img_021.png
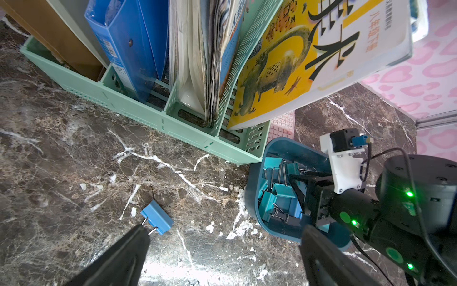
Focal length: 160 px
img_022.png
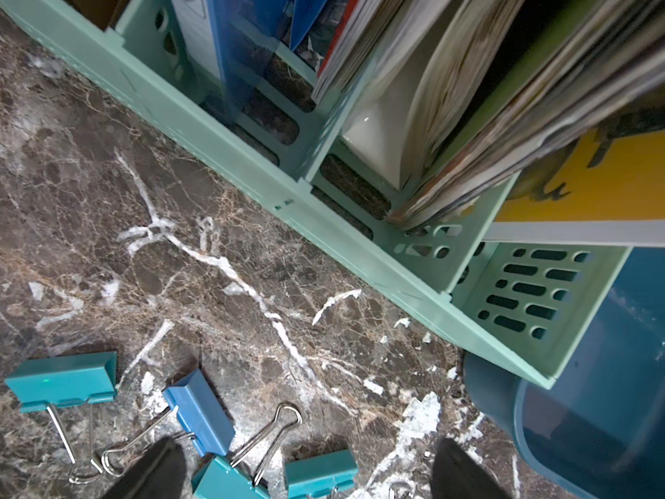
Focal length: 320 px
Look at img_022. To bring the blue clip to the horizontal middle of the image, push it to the right.
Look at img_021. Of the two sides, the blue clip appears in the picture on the left.
